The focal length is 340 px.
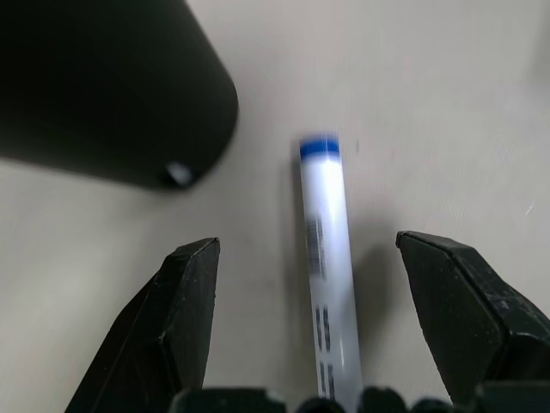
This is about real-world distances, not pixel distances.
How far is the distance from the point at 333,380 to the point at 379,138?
3.19 inches

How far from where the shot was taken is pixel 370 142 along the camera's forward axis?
122 mm

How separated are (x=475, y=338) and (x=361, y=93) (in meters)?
0.09

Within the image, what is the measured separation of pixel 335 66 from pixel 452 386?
112 mm

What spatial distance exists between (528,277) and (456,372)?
51 millimetres

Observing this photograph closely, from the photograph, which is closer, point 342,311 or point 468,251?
point 468,251

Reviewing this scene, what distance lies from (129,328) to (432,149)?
106 millimetres

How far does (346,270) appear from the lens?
104 millimetres

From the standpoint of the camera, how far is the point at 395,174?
0.12m

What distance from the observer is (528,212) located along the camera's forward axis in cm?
10.6

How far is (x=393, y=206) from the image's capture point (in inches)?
4.56

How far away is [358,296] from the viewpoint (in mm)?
113

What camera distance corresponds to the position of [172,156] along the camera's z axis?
4.62 inches

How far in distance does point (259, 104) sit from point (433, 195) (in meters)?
0.07

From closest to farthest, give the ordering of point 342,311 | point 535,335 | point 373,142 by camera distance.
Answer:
1. point 535,335
2. point 342,311
3. point 373,142

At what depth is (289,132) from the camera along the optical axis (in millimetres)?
132

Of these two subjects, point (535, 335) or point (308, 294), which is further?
point (308, 294)

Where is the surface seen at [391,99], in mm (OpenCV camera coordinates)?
(42, -40, 123)

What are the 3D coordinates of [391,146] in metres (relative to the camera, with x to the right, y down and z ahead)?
(0.041, -0.022, 0.120)

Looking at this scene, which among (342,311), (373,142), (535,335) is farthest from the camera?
(373,142)

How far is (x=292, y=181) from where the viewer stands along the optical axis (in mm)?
128

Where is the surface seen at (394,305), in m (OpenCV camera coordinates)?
(0.039, 0.031, 0.109)
